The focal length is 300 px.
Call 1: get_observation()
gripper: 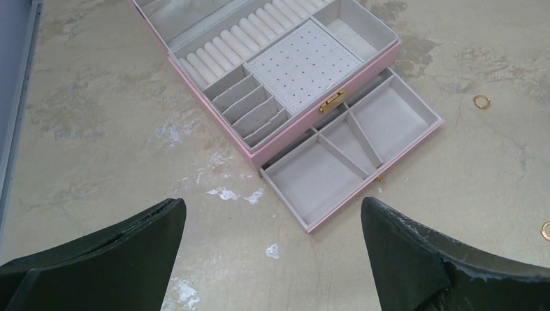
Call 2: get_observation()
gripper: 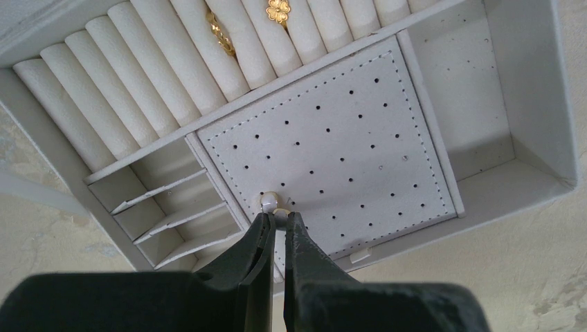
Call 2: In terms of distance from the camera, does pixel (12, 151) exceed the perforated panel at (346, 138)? Yes
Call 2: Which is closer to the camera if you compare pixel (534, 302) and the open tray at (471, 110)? The open tray at (471, 110)
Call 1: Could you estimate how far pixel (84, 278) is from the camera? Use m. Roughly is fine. 0.08m
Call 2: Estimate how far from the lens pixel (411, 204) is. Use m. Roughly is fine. 0.15m
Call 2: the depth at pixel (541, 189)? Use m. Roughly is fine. 0.14m
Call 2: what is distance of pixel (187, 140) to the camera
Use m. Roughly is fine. 0.14m
